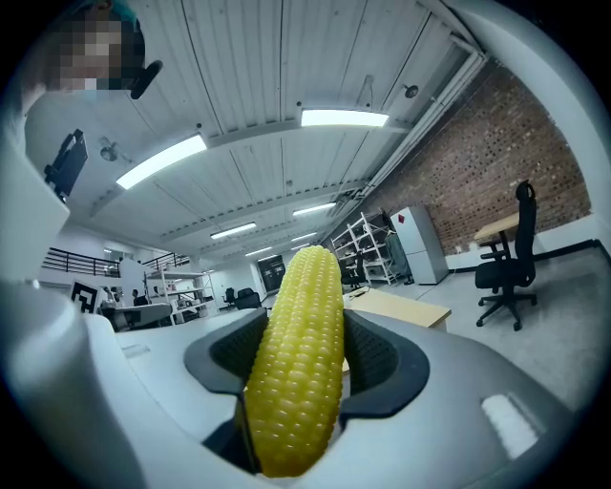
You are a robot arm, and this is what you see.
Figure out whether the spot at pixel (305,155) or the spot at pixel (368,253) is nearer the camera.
the spot at pixel (305,155)
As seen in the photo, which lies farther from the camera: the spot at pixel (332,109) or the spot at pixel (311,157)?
the spot at pixel (311,157)
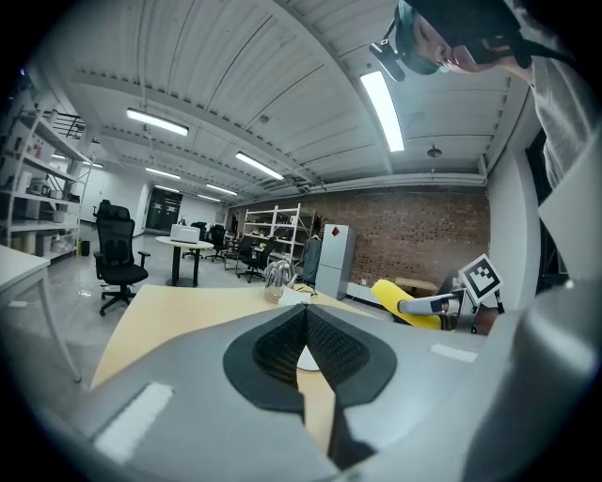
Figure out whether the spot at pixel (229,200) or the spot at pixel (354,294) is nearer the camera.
the spot at pixel (354,294)
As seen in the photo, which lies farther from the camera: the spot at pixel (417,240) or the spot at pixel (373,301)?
the spot at pixel (373,301)
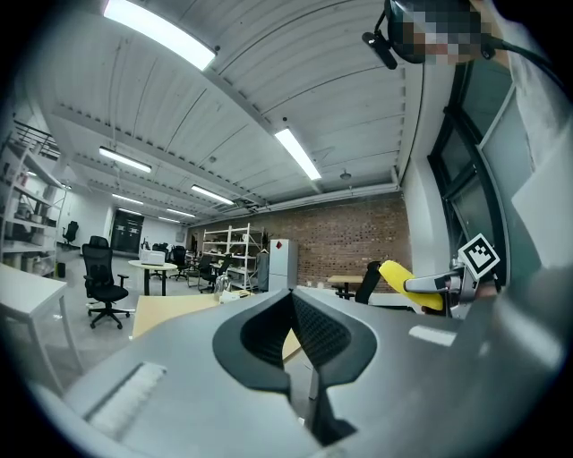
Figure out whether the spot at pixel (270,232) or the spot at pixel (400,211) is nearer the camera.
the spot at pixel (400,211)
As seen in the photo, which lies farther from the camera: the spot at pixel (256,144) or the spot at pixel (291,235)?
the spot at pixel (291,235)
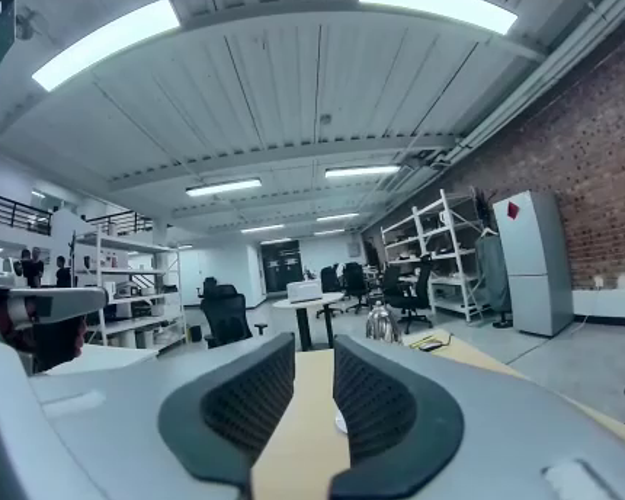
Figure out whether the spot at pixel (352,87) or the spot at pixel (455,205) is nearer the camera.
the spot at pixel (352,87)
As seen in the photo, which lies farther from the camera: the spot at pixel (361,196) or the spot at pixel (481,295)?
the spot at pixel (361,196)
